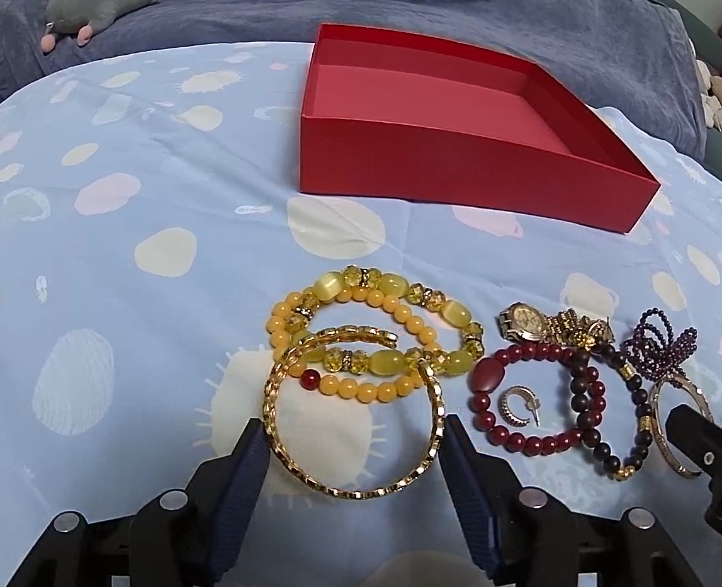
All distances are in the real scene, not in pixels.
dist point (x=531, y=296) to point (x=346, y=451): 5 inches
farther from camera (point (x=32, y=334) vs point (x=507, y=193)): point (x=507, y=193)
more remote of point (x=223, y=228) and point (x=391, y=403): point (x=223, y=228)
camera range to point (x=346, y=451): 5 inches
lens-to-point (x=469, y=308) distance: 7 inches
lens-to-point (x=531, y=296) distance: 7 inches
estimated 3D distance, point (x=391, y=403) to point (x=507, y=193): 6 inches
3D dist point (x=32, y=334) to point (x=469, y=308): 8 inches
